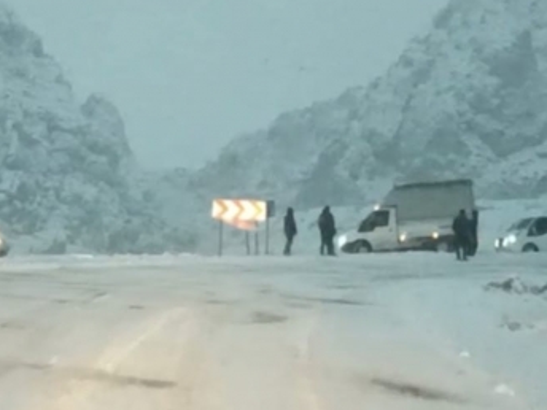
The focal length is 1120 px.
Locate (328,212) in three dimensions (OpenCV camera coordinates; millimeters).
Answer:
(1980, 253, 41071)

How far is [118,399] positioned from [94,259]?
22551mm

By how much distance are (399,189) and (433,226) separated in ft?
8.98

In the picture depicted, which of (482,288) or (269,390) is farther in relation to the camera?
(482,288)

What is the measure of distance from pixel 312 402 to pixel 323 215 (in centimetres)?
3207

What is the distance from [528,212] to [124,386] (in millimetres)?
66067

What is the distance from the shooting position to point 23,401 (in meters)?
8.57

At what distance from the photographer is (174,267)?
28770 millimetres

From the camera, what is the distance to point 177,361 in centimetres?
1085

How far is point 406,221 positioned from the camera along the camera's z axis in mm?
49978

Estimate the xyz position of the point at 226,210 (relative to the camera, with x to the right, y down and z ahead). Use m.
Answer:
(-1.70, 0.20, 40.63)

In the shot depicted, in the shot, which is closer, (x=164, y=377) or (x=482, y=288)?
(x=164, y=377)

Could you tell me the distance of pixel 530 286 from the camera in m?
21.4

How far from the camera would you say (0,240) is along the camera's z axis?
33732 mm

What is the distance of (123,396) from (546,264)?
95.8 feet

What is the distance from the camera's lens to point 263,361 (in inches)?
441

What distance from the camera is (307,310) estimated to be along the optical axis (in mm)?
17045

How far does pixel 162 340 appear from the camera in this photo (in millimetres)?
12344

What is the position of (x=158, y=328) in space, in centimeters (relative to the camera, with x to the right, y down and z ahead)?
(-139, 148, 1351)

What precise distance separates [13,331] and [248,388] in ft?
13.4
